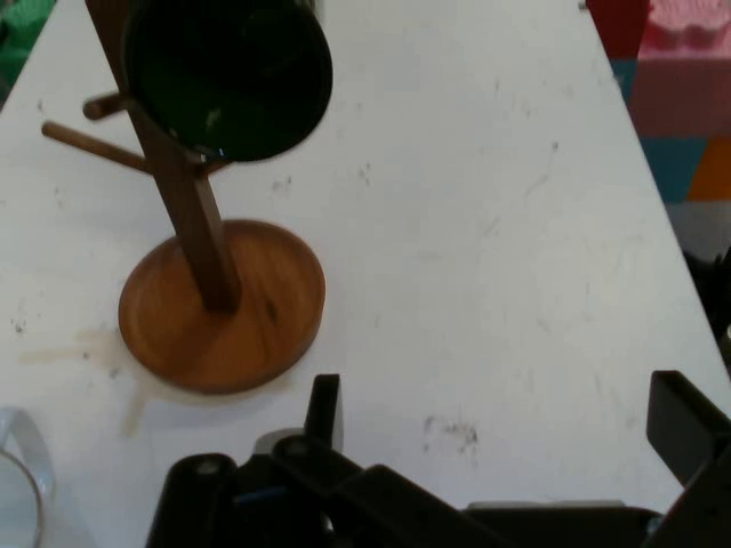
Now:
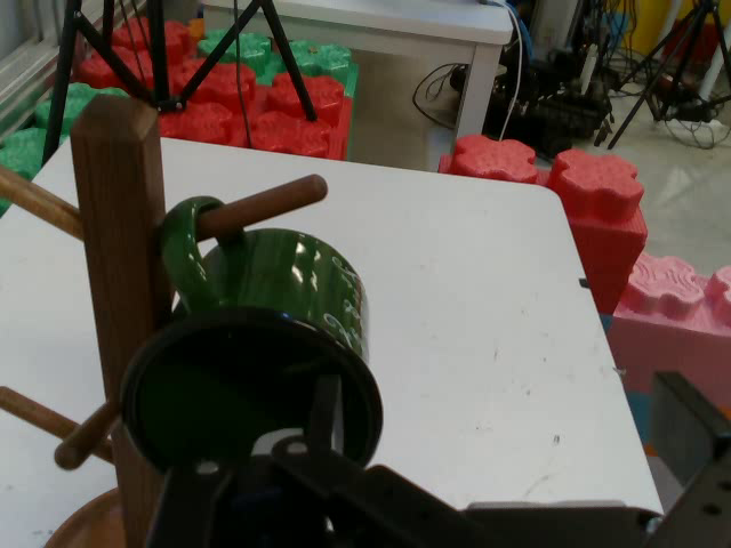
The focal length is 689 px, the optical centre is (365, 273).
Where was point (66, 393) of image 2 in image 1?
[120, 182]
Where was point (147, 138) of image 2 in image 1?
out of view
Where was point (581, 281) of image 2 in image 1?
[581, 5]
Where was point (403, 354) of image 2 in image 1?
[409, 103]
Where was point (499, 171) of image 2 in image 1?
out of view
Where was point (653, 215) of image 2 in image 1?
out of view
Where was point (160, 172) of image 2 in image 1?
out of view
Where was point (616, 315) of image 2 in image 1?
[640, 58]
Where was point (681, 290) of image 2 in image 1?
[705, 17]
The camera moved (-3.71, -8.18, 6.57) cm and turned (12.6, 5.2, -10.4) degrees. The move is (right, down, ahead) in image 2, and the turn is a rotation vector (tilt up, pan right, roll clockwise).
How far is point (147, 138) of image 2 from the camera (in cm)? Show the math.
Same point in image 1: out of view, so can't triangulate
Depth by eye ≈ 21.5 cm
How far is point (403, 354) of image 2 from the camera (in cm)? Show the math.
Same point in image 1: (409, 103)
Lens distortion: small
Without the rotation = (409, 103) rotated by (-12.6, -5.2, 10.4) degrees = (362, 262)
Disparity in y = 262 − 354 = -92 px
Pixels from centre = 262 − 273 = -11 px
Depth = (focal length × move down − pixels from centre × move ahead) ÷ disparity = (689 × (-8.18) − (-11) × 6.57) ÷ (-92) = (-5636.02 − (-72.27)) ÷ (-92) = -5563.75 ÷ (-92) = 60.5 cm
